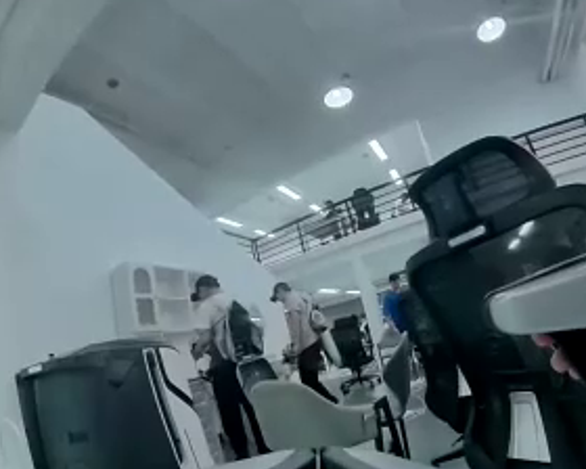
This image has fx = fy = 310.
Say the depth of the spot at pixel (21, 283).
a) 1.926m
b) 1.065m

a

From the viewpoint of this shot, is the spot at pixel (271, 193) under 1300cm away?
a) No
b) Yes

b

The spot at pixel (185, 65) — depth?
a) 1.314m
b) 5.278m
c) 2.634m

b

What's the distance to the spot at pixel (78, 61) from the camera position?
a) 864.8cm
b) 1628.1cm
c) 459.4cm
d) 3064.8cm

c

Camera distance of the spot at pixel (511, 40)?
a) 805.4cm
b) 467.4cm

b

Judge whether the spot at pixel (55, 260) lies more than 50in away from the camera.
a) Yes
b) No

a

